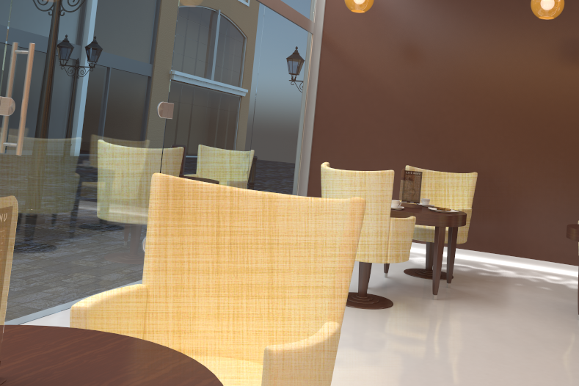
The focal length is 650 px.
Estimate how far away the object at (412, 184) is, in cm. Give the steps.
Opposite edges: (411, 170), (409, 202)
True size ≈ 28.1 cm
Apparent size = √((411 − 409)² + (202 − 170)²) = 32 px
Depth = focal length × true size ÷ apparent size = 650 × 28.1 ÷ 32 = 570.8 cm
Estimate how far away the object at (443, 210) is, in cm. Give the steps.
Opposite edges: (427, 208), (458, 212)
True size ≈ 26.1 cm
Apparent size = √((458 − 427)² + (212 − 208)²) = 31 px
Depth = focal length × true size ÷ apparent size = 650 × 26.1 ÷ 31 = 547.3 cm
